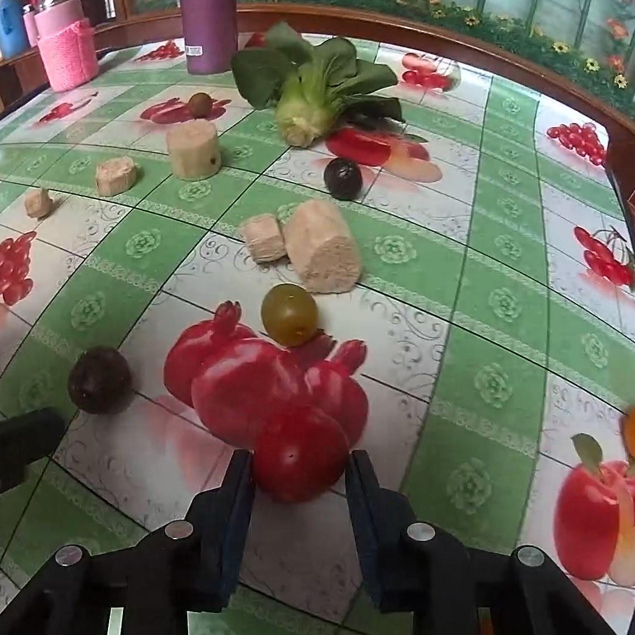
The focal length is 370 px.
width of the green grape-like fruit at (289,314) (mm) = 23
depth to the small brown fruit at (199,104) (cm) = 24.6
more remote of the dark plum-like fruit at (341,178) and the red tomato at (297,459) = dark plum-like fruit
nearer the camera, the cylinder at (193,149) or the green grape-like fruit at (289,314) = green grape-like fruit
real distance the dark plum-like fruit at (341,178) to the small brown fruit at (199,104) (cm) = 16.4
